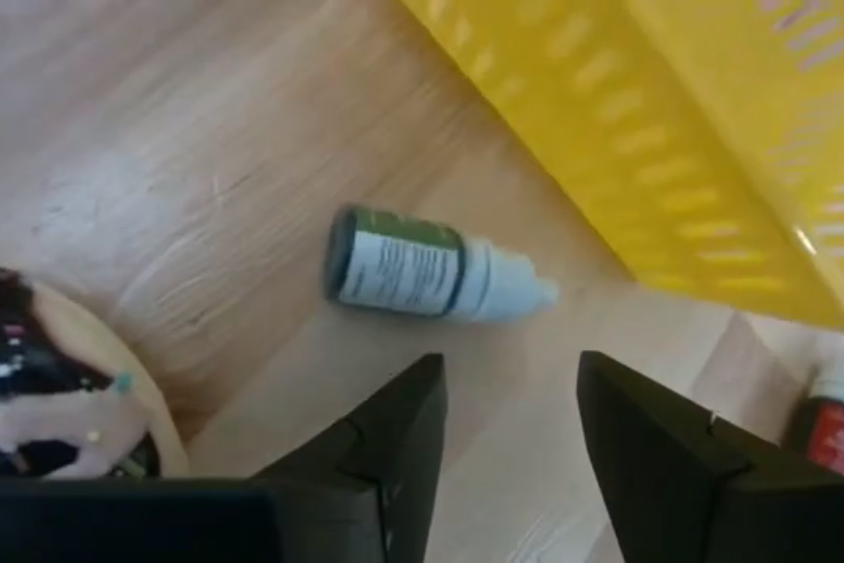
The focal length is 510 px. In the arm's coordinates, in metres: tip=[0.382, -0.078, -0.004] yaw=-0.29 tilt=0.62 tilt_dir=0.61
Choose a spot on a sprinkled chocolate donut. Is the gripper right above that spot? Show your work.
Sprinkled chocolate donut: at (38, 390)
Going straight down, the gripper lands at: (504, 373)
Offset right in the picture ≈ -0.077 m
Offset up in the picture ≈ 0.001 m
Picture right, in the arm's axes = (cos(yaw), sin(yaw)) = (cos(-0.29), sin(-0.29)) = (0.958, -0.286)
Picture up, in the arm's axes = (-sin(yaw), cos(yaw)) = (0.286, 0.958)
Move = offset right × picture right + offset up × picture up = -0.077 × (0.958, -0.286) + 0.001 × (0.286, 0.958) = (-0.073, 0.023) m
New position = tip + move = (0.382, -0.078) + (-0.073, 0.023) = (0.309, -0.055) m
Length of the move = √((-0.073)² + 0.023²) = 0.077 m
Lined up (within 0.02 m)? 0.077 ≥ 0.02, so no
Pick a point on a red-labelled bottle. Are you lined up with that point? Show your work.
Red-labelled bottle: at (835, 426)
Going straight down, the gripper lands at: (504, 373)
Offset right in the picture ≈ 0.099 m
Offset up in the picture ≈ -0.015 m
Picture right, in the arm's axes = (cos(yaw), sin(yaw)) = (cos(-0.29), sin(-0.29)) = (0.958, -0.286)
Picture up, in the arm's axes = (-sin(yaw), cos(yaw)) = (0.286, 0.958)
Move = offset right × picture right + offset up × picture up = 0.099 × (0.958, -0.286) + (-0.015) × (0.286, 0.958) = (0.091, -0.043) m
New position = tip + move = (0.382, -0.078) + (0.091, -0.043) = (0.473, -0.121) m
Length of the move = √(0.091² + (-0.043)²) = 0.101 m
Lined up (within 0.02 m)? 0.101 ≥ 0.02, so no
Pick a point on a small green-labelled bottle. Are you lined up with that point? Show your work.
Small green-labelled bottle: at (433, 282)
Going straight down, the gripper lands at: (504, 373)
Offset right in the picture ≈ -0.022 m
Offset up in the picture ≈ 0.018 m
Picture right, in the arm's axes = (cos(yaw), sin(yaw)) = (cos(-0.29), sin(-0.29)) = (0.958, -0.286)
Picture up, in the arm's axes = (-sin(yaw), cos(yaw)) = (0.286, 0.958)
Move = offset right × picture right + offset up × picture up = -0.022 × (0.958, -0.286) + 0.018 × (0.286, 0.958) = (-0.016, 0.024) m
New position = tip + move = (0.382, -0.078) + (-0.016, 0.024) = (0.366, -0.054) m
Length of the move = √((-0.016)² + 0.024²) = 0.029 m
Lined up (within 0.02 m)? 0.029 ≥ 0.02, so no
